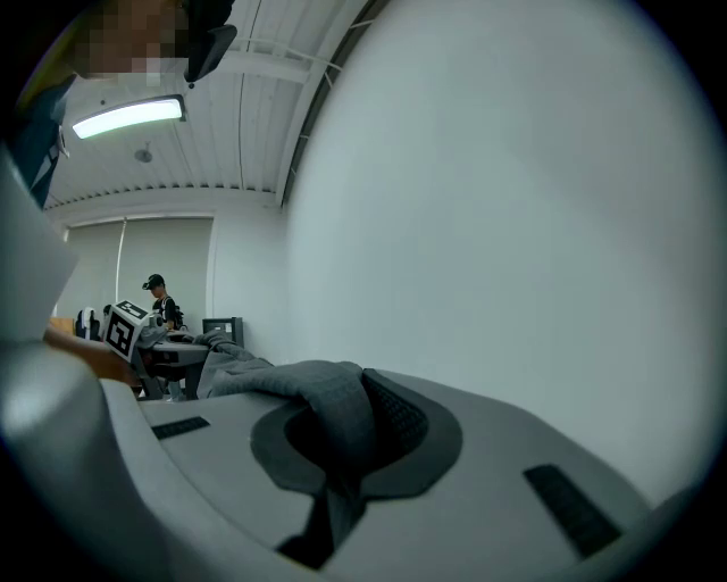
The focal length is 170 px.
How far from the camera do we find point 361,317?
0.491 m

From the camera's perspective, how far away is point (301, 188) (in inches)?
54.35

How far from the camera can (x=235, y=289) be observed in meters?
1.999

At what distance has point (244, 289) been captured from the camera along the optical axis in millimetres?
2055

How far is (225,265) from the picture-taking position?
196.7 cm

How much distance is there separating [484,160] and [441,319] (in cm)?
25.6

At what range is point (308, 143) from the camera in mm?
1304

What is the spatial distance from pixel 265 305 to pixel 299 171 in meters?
1.750

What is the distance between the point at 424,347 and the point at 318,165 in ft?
3.744

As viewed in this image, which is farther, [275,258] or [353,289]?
[275,258]

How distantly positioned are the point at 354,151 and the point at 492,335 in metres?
0.667

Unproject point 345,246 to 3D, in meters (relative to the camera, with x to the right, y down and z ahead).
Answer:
(-0.065, -0.135, 0.572)

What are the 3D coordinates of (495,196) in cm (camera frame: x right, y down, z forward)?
(17.5, -12.0, 18.1)

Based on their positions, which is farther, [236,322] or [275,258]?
[275,258]

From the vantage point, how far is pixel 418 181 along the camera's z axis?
29.6 cm

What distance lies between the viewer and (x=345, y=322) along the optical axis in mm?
582

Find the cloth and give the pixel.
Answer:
(331, 408)

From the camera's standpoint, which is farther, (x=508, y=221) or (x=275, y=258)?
(x=275, y=258)
